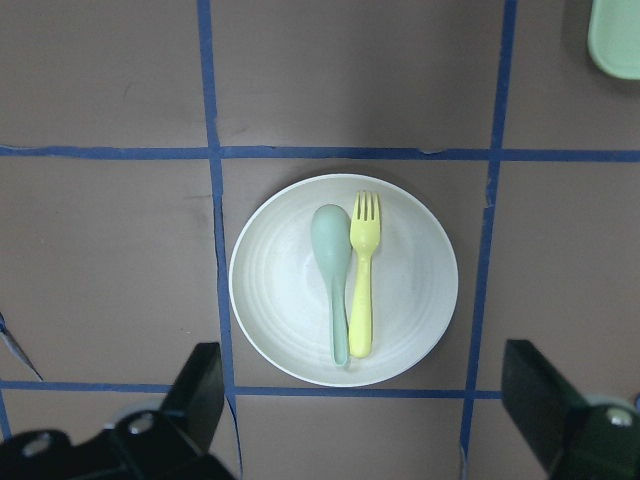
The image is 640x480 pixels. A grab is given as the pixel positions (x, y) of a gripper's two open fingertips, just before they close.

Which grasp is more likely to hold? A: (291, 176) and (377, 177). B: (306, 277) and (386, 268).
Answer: B

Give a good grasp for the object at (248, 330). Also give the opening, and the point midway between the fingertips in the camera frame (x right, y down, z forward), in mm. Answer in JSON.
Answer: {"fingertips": [[310, 278], [382, 275]], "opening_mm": 65, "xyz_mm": [16, 35, 422]}

